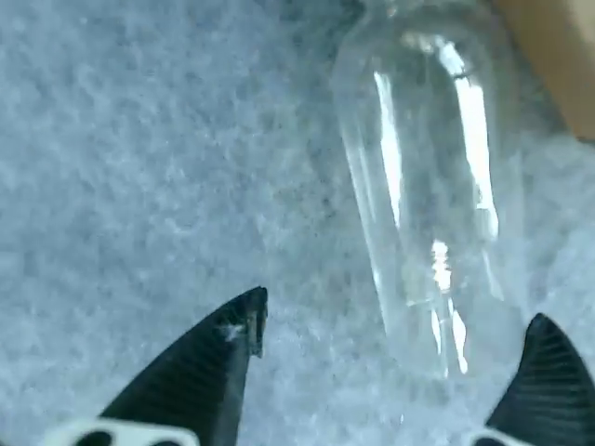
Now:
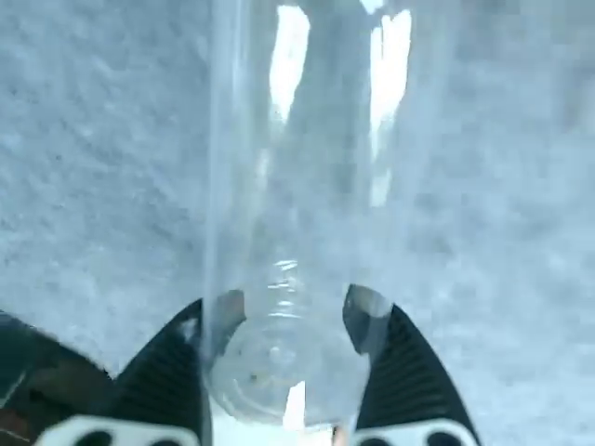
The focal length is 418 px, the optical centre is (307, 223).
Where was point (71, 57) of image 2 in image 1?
[148, 218]
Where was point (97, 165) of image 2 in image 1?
[144, 302]
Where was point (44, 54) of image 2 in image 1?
[124, 214]
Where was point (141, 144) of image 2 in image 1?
[190, 288]
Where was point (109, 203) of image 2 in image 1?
[146, 334]
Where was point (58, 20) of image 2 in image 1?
[144, 192]
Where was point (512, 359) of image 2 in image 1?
out of view
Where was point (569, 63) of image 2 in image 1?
[538, 256]
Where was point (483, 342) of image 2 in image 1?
out of view
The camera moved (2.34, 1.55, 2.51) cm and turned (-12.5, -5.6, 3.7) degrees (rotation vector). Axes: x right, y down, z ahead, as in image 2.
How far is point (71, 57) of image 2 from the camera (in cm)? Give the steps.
Match in image 1: (148, 218)
Lens distortion: small
Corrected for the turn = (148, 218) rotated by (12.5, 5.6, -3.7) degrees = (187, 136)
Parallax in x = 187 − 71 = 116 px
Pixels from centre = 187 − 307 = -120 px
Depth = (focal length × move right − pixels from centre × move ahead) ÷ parallax = (418 × 2.34 − (-120) × 2.51) ÷ 116 = (978.12 − (-301.2)) ÷ 116 = 1279.32 ÷ 116 = 11.0 cm
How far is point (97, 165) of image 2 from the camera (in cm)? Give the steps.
Match in image 1: (144, 302)
Lens distortion: small
Corrected for the turn = (144, 302) rotated by (12.5, 5.6, -3.7) degrees = (194, 217)
Parallax in x = 194 − 97 = 97 px
Pixels from centre = 194 − 307 = -113 px
Depth = (focal length × move right − pixels from centre × move ahead) ÷ parallax = (418 × 2.34 − (-113) × 2.51) ÷ 97 = (978.12 − (-283.63)) ÷ 97 = 1261.75 ÷ 97 = 13.0 cm
